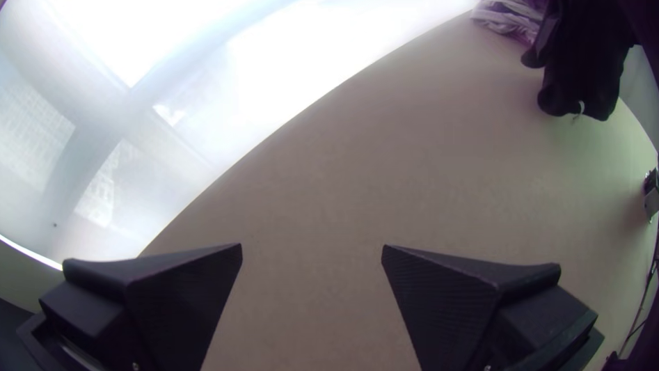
(1) Which has the larger depth value, the spot at pixel 312,314 or the spot at pixel 239,43?
A) the spot at pixel 312,314 B) the spot at pixel 239,43
Solution: B
(2) Which has the larger depth value, the spot at pixel 349,251 or the spot at pixel 172,247?
A) the spot at pixel 349,251 B) the spot at pixel 172,247
Solution: B
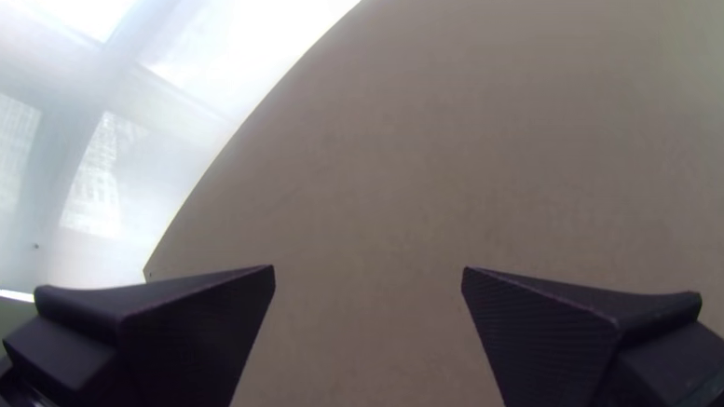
(3) Which has the larger depth value, the spot at pixel 219,208 or the spot at pixel 271,61?
A) the spot at pixel 271,61 B) the spot at pixel 219,208
Solution: A
(4) Which has the larger depth value, the spot at pixel 172,7 or the spot at pixel 186,154?
A) the spot at pixel 186,154 B) the spot at pixel 172,7
Solution: A
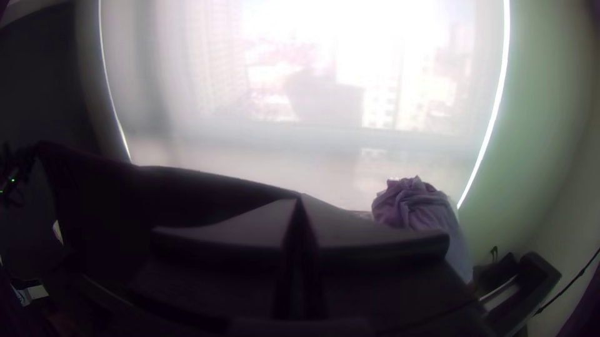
(5) Which has the larger depth value, the spot at pixel 422,113 or the spot at pixel 239,145?
A) the spot at pixel 422,113 B) the spot at pixel 239,145
Solution: B
(6) Which has the larger depth value, the spot at pixel 381,234 or the spot at pixel 144,35?
A) the spot at pixel 381,234 B) the spot at pixel 144,35
Solution: B
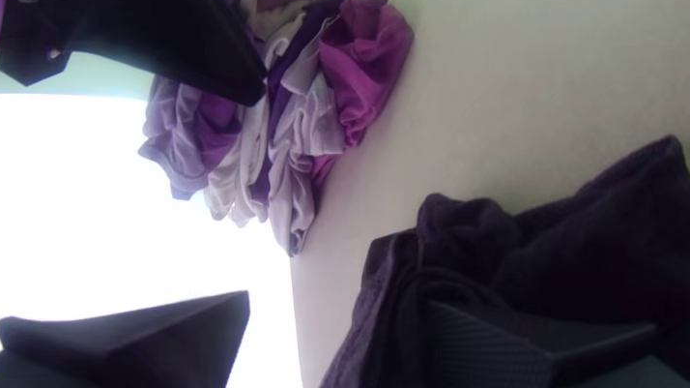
(7) Which has the larger depth value, the spot at pixel 161,240 or the spot at pixel 315,242?
A) the spot at pixel 315,242 B) the spot at pixel 161,240
Solution: B
(8) Which has the larger depth value, the spot at pixel 470,380 or the spot at pixel 437,117?
A) the spot at pixel 470,380 B) the spot at pixel 437,117
Solution: B
